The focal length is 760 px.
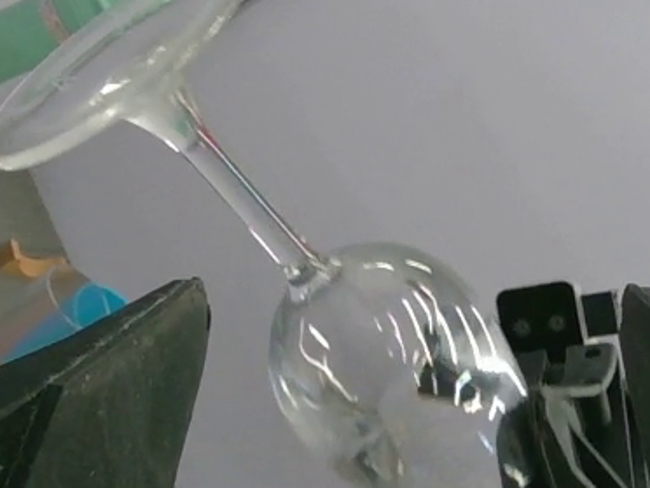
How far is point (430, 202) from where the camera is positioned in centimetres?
82.7

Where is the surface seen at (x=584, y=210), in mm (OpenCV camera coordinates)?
(274, -35, 769)

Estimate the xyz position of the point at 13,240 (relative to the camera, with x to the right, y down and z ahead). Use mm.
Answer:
(-321, -5, 833)

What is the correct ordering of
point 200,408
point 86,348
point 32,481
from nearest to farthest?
point 32,481, point 86,348, point 200,408

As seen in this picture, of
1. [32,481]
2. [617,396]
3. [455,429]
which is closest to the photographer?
[32,481]

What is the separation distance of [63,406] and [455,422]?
0.462 ft

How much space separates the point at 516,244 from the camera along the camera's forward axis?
79.2 centimetres

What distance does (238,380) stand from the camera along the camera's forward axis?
0.884 meters

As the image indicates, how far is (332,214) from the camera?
0.865 meters

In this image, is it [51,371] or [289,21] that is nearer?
[51,371]

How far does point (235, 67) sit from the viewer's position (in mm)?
918

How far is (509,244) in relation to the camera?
31.28 inches

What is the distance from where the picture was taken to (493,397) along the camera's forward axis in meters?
0.222

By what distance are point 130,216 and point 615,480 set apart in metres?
0.766

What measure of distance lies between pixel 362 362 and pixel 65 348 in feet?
0.352

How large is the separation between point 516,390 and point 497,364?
1.3cm

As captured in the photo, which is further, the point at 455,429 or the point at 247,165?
the point at 247,165

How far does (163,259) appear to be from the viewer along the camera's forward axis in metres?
0.928

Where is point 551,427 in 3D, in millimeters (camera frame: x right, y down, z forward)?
(71, 58, 233)

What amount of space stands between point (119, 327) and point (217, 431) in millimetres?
796

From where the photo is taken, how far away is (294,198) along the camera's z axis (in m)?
0.882

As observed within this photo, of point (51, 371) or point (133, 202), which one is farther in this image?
point (133, 202)

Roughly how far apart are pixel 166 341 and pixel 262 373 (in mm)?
757
